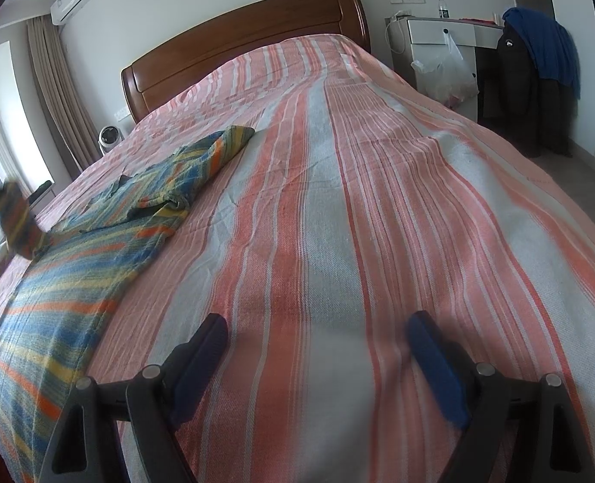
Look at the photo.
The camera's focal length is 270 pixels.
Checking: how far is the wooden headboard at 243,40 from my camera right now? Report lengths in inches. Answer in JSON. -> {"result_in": 52.4}
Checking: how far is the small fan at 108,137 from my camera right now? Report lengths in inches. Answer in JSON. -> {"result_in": 69.9}
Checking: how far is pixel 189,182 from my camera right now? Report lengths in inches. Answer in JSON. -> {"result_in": 9.5}
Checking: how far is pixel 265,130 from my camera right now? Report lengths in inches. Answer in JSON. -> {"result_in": 12.3}
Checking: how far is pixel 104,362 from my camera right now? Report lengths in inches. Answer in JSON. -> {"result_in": 4.4}
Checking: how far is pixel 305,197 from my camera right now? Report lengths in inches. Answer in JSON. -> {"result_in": 6.9}
